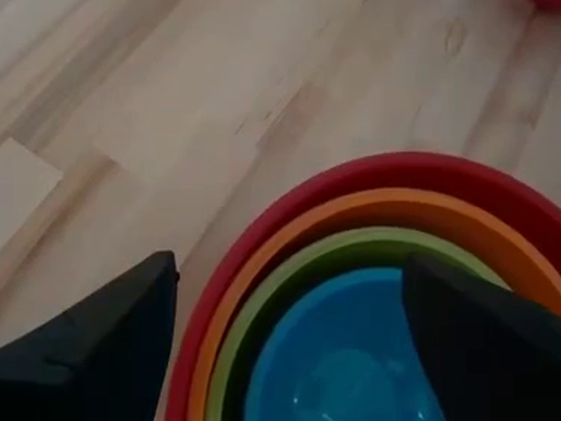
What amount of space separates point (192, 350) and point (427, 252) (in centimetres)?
13.9

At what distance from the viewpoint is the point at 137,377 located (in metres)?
0.08

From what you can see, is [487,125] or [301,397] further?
[487,125]

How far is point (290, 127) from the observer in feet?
1.17

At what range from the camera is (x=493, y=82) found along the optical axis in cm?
42.8

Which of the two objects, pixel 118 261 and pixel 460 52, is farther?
pixel 460 52

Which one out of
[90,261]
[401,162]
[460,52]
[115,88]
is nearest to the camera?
[401,162]

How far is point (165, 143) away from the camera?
1.060ft

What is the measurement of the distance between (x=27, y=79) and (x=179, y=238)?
0.14 m

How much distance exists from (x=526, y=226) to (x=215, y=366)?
0.603 ft

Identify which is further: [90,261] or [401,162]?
[90,261]

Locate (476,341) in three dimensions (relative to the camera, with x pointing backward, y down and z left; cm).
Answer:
(-8.0, 2.1, -3.1)

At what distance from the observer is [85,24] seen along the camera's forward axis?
323 mm

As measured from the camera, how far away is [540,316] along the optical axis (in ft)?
0.25

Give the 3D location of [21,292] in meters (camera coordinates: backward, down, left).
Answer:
(-0.276, 0.048, 0.152)

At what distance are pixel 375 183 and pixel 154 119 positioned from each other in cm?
16.0

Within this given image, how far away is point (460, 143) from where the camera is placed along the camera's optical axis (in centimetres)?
40.0

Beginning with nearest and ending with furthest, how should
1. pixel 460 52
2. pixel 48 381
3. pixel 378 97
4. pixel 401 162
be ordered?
pixel 48 381, pixel 401 162, pixel 378 97, pixel 460 52

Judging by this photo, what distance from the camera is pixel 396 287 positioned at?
0.903 feet

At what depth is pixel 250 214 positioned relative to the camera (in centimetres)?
33.1

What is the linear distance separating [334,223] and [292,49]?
7.14 inches

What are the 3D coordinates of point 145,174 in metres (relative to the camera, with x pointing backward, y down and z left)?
(-0.314, -0.024, 0.090)
